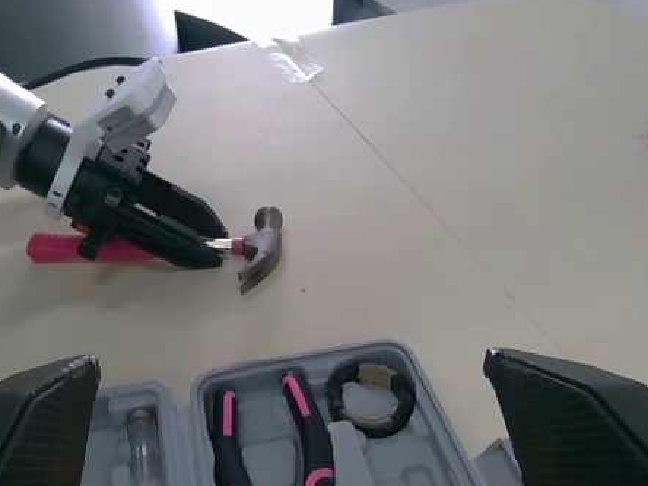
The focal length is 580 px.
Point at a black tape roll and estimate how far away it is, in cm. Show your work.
Pixel: (367, 374)
Opposite edges: (330, 378), (409, 417)
Apparent size = sqrt((409 - 330)^2 + (417 - 378)^2) = 88 px
Actual size ≈ 4.3 cm
Depth = focal length * actual size / apparent size = 580 * 4.3 / 88 = 28.3 cm
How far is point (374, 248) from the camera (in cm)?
40.6
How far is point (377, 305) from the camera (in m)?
0.365
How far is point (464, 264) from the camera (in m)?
0.391
